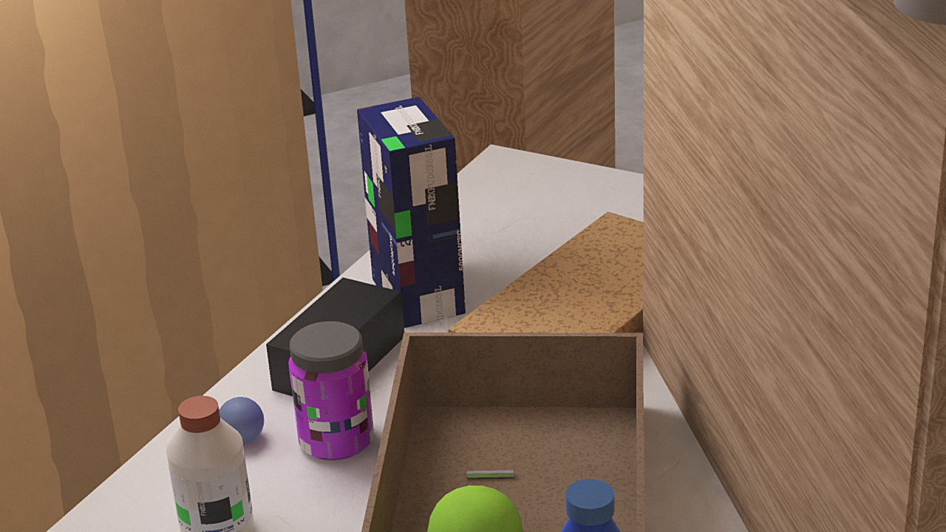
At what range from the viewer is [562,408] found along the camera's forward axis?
4.711 feet

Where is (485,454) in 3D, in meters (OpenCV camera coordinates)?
(0.011, 0.155, 1.384)

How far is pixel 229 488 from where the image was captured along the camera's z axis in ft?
4.177

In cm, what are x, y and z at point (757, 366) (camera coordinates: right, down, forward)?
(20.4, 7.2, 120.6)

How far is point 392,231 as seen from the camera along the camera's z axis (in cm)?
152.2

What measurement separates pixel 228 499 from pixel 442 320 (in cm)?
35.8

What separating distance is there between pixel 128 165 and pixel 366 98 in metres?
2.059

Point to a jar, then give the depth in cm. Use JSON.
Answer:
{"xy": [330, 390], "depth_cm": 135.1}

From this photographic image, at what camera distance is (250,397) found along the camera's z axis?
147.8 centimetres

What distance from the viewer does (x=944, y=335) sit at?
2.976 ft

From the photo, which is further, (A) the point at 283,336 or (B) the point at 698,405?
(A) the point at 283,336

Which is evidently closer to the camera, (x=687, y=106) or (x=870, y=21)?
(x=870, y=21)

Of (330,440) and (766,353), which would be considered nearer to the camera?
(766,353)

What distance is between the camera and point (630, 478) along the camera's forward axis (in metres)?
1.347

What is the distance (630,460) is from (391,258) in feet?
1.046

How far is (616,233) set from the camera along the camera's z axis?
1635mm

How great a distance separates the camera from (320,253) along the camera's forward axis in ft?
10.440

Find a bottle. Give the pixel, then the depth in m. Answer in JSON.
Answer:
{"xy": [208, 471], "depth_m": 1.258}

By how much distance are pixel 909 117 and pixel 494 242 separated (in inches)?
32.73
